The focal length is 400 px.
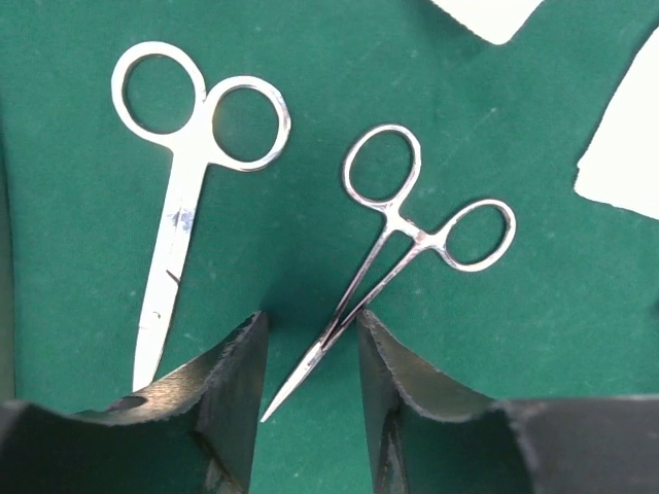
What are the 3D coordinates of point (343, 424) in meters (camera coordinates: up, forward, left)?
(-0.073, 0.168, -0.003)

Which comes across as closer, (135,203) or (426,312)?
(135,203)

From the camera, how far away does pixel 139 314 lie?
0.145 m

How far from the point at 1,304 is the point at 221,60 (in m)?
0.114

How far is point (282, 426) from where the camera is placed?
0.547ft

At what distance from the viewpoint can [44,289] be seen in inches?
5.48

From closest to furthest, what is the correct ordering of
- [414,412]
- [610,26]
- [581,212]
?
[414,412], [610,26], [581,212]

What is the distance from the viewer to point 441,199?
0.136 m

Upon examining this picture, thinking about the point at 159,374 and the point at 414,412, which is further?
the point at 159,374

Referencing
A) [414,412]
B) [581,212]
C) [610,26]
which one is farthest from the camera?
[581,212]

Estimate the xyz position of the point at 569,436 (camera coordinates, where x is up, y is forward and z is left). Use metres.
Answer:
(-0.015, 0.032, -0.019)

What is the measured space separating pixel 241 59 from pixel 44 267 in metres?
0.097

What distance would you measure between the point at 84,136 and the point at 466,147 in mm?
120

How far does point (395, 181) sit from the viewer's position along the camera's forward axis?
5.24 inches

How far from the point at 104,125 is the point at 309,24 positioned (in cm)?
6.9

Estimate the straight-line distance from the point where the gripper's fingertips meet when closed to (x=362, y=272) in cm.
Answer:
2.5

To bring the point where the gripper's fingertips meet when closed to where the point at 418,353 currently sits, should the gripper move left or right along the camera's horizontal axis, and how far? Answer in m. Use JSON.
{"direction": "right", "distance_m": 0.041}

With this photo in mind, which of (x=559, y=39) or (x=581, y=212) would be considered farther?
(x=581, y=212)

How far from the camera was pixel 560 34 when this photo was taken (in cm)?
12.0

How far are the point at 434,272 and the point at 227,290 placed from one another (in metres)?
0.075

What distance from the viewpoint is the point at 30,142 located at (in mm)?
122

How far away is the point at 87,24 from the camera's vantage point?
0.112 meters

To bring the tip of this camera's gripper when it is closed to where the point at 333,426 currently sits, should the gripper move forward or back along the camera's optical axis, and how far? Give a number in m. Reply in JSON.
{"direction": "forward", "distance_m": 0.020}

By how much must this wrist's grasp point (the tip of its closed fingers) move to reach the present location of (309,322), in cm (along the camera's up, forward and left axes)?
(-0.3, 0.2, 0.2)

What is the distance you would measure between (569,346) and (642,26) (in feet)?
0.373

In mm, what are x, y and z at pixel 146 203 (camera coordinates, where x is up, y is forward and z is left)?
(15, 131, 62)

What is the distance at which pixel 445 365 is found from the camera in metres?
0.160
